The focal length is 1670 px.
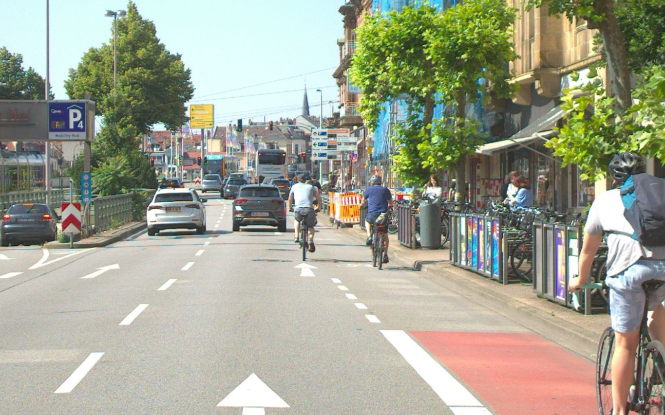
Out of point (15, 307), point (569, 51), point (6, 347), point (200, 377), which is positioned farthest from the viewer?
point (569, 51)

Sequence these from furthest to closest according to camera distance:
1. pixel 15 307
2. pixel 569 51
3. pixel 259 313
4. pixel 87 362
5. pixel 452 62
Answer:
pixel 569 51, pixel 452 62, pixel 15 307, pixel 259 313, pixel 87 362

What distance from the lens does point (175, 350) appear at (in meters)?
16.0

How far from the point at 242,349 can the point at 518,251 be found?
927 centimetres

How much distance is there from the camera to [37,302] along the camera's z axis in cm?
2334

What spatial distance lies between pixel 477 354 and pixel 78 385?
4.40 metres

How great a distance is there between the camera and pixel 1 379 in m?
14.0

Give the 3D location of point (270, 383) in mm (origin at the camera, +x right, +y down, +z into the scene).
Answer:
(-499, 1400, 13351)

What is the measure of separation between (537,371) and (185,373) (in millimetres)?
3104

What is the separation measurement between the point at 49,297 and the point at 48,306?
7.99 feet

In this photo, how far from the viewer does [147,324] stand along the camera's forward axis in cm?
1904

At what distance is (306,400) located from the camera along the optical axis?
12311 mm

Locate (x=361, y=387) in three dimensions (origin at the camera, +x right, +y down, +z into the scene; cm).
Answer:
(23, 142, 1328)

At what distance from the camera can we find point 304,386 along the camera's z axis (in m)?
13.1

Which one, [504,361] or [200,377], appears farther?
[504,361]

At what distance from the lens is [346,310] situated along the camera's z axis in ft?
69.8

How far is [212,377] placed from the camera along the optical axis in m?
13.7

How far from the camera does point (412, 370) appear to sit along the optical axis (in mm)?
14542

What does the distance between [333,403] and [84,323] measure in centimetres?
762

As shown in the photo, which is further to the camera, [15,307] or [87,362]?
[15,307]

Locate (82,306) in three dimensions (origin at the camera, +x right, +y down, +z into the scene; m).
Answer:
(-3.32, 1.30, 22.06)

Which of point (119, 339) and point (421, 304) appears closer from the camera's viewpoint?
point (119, 339)

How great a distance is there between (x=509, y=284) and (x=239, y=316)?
6832 millimetres
